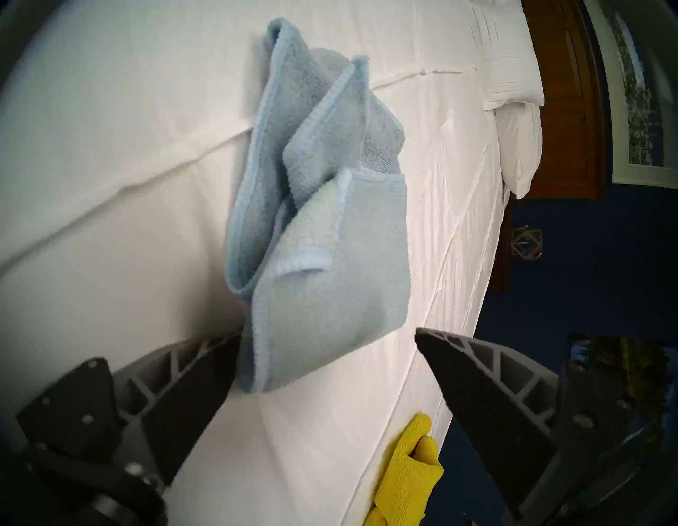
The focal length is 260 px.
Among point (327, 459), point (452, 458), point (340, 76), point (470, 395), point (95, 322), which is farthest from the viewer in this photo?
point (452, 458)

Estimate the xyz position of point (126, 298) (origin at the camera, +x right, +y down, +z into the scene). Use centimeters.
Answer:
(-5.7, 1.0, 6.2)

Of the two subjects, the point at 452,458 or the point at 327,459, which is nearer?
the point at 327,459

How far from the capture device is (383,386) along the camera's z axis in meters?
0.211

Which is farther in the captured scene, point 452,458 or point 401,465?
point 452,458

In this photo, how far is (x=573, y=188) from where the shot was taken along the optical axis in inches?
53.69

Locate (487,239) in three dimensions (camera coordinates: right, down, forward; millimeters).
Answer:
(431, -62, 705)

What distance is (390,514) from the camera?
7.18 inches

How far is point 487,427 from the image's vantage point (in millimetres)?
68

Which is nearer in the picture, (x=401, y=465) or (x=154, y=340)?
(x=154, y=340)

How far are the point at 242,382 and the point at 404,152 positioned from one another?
234 millimetres

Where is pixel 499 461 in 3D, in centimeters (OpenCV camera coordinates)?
(4.6, 5.7, 6.1)

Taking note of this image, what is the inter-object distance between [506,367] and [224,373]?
0.093m

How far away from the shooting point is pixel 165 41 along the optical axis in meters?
0.062

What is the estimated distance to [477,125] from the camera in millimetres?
575

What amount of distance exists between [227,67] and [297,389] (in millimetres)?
141

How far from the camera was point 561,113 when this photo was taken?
1.190 meters

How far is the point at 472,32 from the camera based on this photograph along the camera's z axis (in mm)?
622

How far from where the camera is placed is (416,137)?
0.269 metres

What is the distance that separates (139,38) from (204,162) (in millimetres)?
43

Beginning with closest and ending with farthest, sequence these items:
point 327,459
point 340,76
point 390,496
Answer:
point 340,76 < point 327,459 < point 390,496

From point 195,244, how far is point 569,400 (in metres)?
0.112

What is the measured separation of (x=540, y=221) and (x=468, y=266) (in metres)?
1.514
